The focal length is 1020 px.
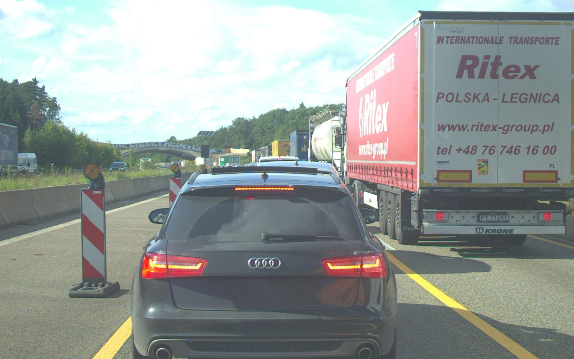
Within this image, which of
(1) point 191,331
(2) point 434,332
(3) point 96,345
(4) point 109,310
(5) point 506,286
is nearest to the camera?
(1) point 191,331

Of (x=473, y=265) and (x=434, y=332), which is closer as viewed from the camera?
(x=434, y=332)

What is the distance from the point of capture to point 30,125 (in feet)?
236

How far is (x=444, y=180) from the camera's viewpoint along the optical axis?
16.3 m

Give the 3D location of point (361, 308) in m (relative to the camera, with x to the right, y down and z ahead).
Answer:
(0.48, 0.83, 6.45)

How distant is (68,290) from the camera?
39.9 ft

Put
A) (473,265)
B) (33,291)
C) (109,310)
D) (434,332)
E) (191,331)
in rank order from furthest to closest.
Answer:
(473,265) > (33,291) > (109,310) > (434,332) > (191,331)

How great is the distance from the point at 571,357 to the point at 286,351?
2939 millimetres

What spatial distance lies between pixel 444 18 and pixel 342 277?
1048 cm

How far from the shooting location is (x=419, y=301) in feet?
37.8

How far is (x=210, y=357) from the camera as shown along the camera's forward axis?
6403 millimetres

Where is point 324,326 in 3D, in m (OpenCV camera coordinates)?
(0.24, 0.93, 6.37)

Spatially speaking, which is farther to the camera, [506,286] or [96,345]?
[506,286]

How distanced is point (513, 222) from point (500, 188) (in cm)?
80

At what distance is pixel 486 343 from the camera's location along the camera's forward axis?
8.76 m

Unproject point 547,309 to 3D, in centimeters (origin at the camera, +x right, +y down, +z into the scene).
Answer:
(280, 141, 1093)

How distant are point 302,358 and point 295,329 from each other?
7.3 inches

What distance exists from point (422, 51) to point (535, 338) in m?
8.24

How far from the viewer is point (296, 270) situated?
642cm

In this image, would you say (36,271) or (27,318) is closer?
(27,318)

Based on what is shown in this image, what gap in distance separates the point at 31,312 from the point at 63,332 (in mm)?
1317

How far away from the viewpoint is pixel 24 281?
13.1 meters

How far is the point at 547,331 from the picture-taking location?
9468 mm
